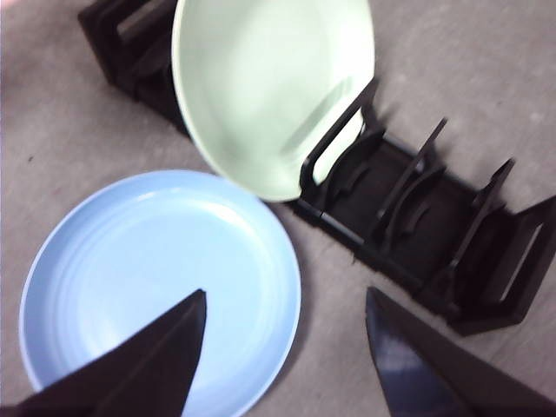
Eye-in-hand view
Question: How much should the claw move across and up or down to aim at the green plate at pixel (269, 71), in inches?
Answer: left 0.5 inches / up 2.4 inches

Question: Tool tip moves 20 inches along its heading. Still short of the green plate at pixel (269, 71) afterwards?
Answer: no

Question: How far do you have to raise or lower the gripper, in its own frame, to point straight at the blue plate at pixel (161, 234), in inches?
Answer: down 2.7 inches

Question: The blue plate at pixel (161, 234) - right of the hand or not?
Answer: no

